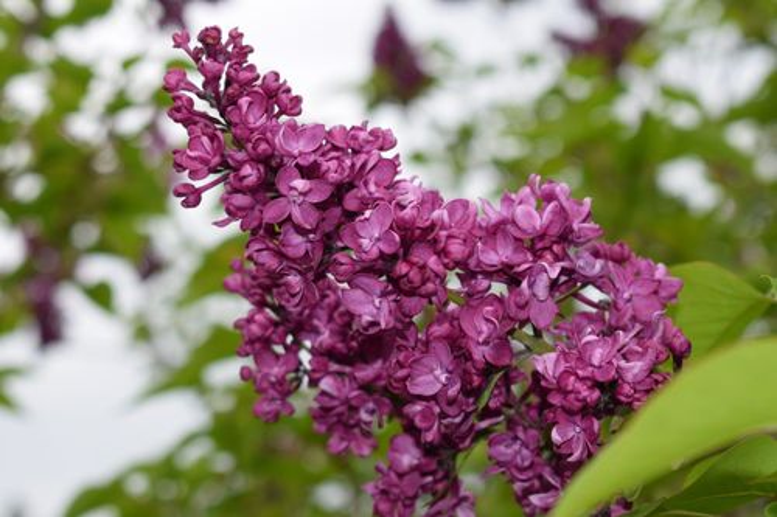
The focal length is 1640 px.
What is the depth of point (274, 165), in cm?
97.8
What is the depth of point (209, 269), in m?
1.66
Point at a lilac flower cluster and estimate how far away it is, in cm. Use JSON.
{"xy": [44, 284], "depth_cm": 189.7}
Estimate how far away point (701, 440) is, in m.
0.82
